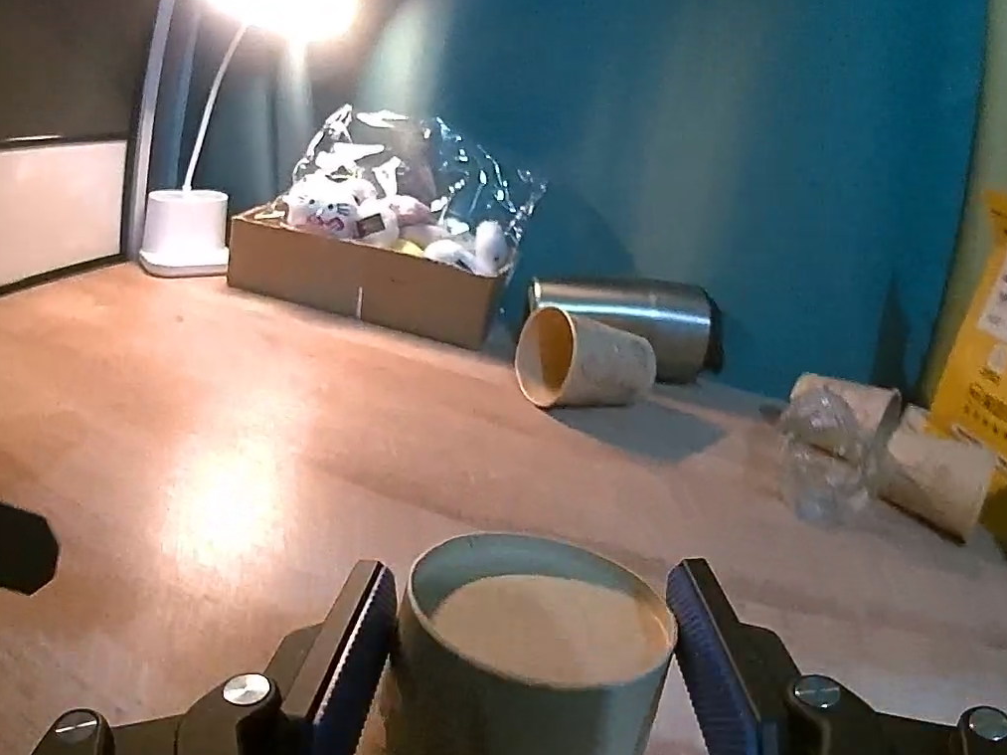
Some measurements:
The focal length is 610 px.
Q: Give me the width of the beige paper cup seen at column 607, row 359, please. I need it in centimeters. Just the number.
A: 5.9
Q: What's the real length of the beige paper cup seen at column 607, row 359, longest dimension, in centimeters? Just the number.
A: 10.0
